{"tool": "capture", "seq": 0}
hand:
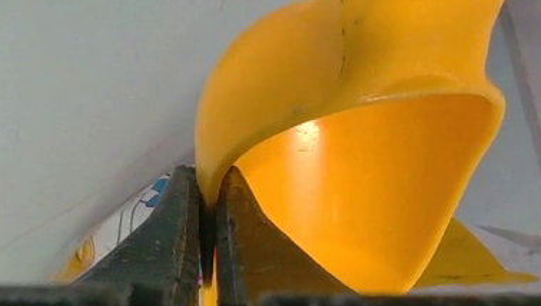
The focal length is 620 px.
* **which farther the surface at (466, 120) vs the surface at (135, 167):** the surface at (135, 167)
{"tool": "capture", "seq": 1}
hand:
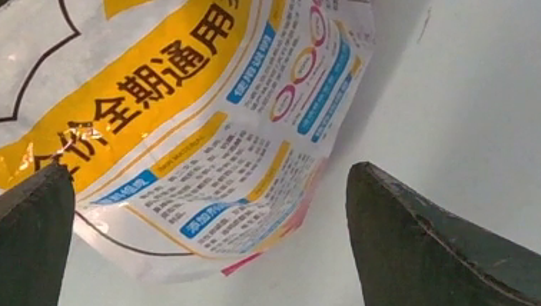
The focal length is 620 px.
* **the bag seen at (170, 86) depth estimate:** 21.7 cm
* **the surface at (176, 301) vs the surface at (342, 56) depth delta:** 17.4 cm
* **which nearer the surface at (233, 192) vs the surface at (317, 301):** the surface at (233, 192)
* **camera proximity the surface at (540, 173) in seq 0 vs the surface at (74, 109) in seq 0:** the surface at (74, 109) in seq 0
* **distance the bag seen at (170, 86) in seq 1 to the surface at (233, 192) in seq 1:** 8.2 cm
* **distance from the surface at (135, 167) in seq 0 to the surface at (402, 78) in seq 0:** 37.3 cm
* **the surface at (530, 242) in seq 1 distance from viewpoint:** 43.5 cm
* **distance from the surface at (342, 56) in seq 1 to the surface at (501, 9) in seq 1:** 20.2 cm
